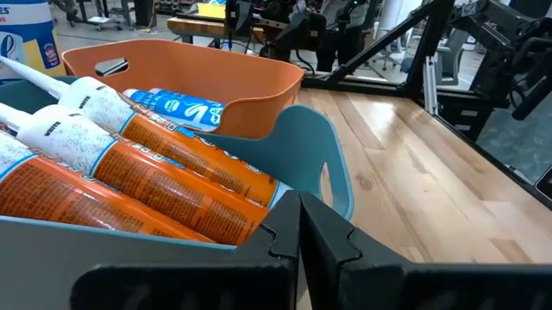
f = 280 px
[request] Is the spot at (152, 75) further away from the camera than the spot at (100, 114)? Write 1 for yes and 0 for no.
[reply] 1
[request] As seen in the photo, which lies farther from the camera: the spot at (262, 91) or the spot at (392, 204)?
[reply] spot at (262, 91)
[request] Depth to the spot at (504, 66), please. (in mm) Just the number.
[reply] 732
